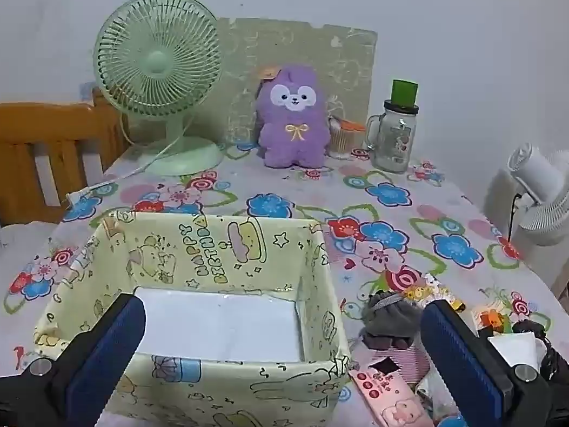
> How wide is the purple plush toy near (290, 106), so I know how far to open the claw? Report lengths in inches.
5.1 in.
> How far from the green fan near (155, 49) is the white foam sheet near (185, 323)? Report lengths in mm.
391 mm.
